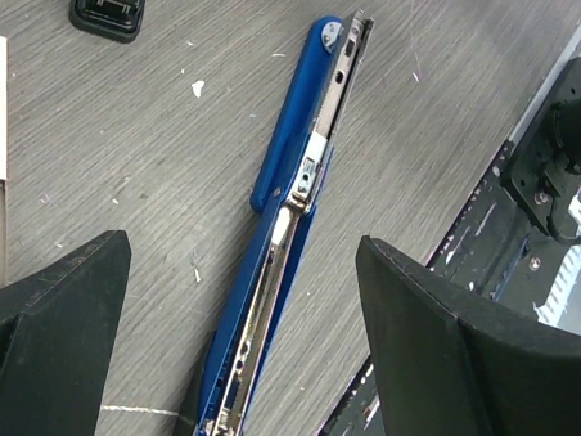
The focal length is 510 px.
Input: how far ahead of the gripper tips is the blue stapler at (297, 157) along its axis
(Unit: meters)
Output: Roughly 0.110 meters ahead of the tips.
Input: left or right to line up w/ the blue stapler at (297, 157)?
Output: Confirmed: right.
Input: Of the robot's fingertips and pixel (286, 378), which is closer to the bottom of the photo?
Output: Pixel (286, 378) is nearer the bottom of the photo than the robot's fingertips.
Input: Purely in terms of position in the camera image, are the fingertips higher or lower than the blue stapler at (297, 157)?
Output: The fingertips are lower in the camera image.
